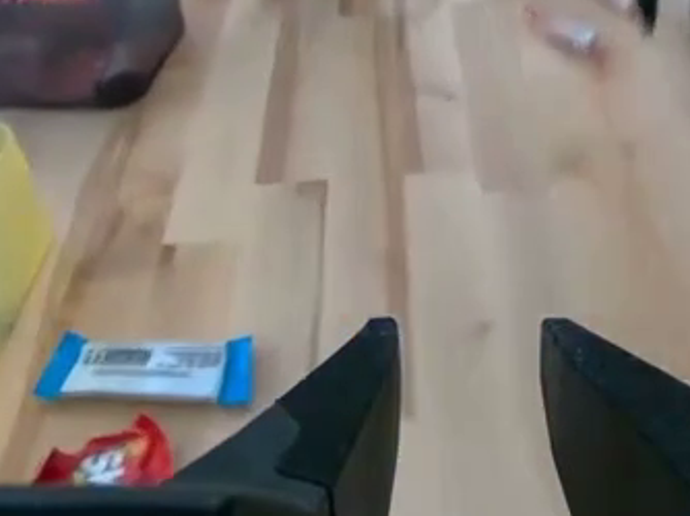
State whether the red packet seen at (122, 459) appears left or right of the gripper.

In this image, the red packet seen at (122, 459) sits on the gripper's left.

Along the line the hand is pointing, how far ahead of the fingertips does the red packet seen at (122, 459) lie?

The along-axis distance from the fingertips to the red packet seen at (122, 459) works out to 0.123 metres.

